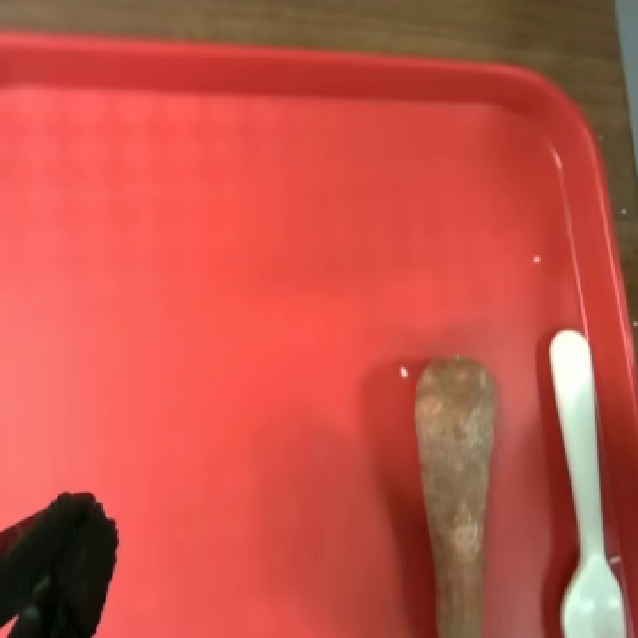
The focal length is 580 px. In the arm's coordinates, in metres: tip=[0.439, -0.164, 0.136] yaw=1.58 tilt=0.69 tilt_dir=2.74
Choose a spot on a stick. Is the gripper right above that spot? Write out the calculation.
Stick: at (456, 488)
Spot straight below the gripper: (273, 460)
Offset right in the picture ≈ 0.069 m
Offset up in the picture ≈ -0.010 m
Picture right, in the arm's axes = (cos(yaw), sin(yaw)) = (cos(1.58), sin(1.58)) = (-0.009, 1.000)
Picture up, in the arm's axes = (-sin(yaw), cos(yaw)) = (-1.000, -0.009)
Move = offset right · picture right + offset up · picture up = 0.069 · (-0.009, 1.000) + (-0.010) · (-1.000, -0.009) = (0.009, 0.069) m
New position = tip + move = (0.439, -0.164) + (0.009, 0.069) = (0.448, -0.095) m
Distance to move = √(0.009² + 0.069²) = 0.070 m
Lined up (within 0.02 m)? 0.070 ≥ 0.02, so no
